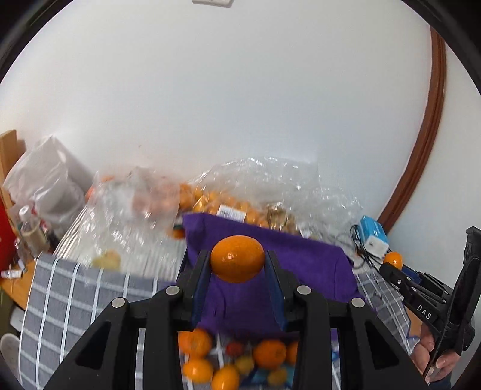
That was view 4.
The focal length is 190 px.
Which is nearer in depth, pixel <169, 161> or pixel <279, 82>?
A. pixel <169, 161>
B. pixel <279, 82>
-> B. pixel <279, 82>
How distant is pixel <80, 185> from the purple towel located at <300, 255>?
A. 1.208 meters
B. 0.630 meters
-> B. 0.630 meters
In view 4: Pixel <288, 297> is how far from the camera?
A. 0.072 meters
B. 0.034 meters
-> A. 0.072 meters
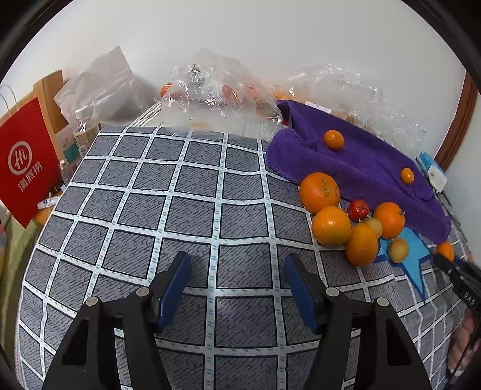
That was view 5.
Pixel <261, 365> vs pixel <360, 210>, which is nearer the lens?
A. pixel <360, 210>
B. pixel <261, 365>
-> B. pixel <261, 365>
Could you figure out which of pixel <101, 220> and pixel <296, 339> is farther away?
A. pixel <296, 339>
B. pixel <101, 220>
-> B. pixel <101, 220>
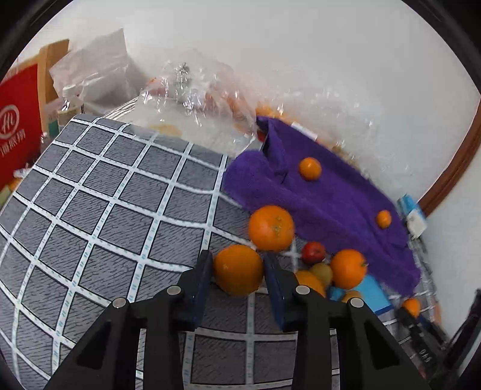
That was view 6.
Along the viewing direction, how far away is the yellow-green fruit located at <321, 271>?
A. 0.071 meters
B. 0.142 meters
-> B. 0.142 meters
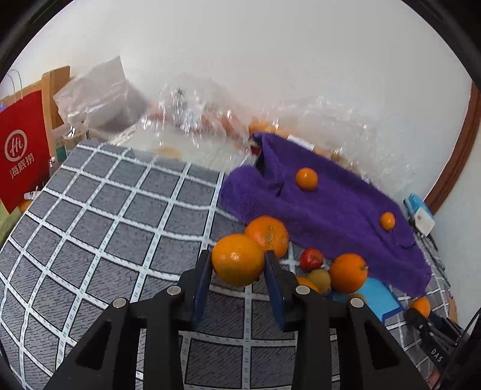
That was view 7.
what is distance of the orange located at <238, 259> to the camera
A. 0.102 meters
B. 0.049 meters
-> A. 0.102 meters
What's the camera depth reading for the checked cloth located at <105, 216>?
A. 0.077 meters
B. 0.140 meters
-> B. 0.140 meters
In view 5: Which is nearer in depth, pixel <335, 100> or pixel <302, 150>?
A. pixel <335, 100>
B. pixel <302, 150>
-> B. pixel <302, 150>
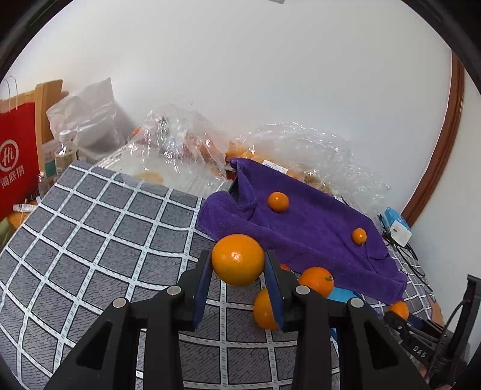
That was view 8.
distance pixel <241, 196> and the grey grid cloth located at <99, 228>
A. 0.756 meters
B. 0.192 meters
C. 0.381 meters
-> B. 0.192 meters
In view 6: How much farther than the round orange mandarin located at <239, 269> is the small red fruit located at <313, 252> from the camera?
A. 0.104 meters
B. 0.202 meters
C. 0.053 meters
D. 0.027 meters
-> C. 0.053 meters
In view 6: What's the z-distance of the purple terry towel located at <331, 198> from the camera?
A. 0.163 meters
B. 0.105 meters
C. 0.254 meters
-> C. 0.254 meters
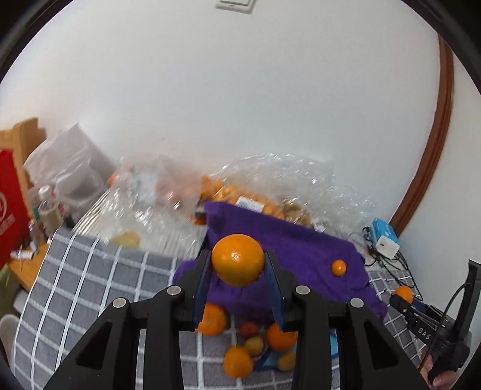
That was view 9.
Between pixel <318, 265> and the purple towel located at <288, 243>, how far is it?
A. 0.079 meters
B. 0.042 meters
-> A. 0.079 meters
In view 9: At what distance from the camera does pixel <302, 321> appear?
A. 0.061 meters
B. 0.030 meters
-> A. 0.061 meters
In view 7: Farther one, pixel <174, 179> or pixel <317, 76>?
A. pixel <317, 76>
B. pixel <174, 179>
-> A. pixel <317, 76>
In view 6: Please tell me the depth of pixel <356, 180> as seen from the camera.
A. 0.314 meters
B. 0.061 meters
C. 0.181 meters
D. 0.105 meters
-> A. 0.314 meters
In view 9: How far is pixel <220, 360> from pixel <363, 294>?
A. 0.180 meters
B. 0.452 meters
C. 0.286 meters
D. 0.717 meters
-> C. 0.286 meters
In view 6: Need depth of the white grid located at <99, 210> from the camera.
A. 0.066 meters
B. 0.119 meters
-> B. 0.119 meters
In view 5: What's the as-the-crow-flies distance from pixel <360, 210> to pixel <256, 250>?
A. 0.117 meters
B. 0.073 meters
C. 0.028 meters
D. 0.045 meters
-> A. 0.117 meters
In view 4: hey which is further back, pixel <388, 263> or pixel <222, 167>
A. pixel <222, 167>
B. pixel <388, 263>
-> A. pixel <222, 167>
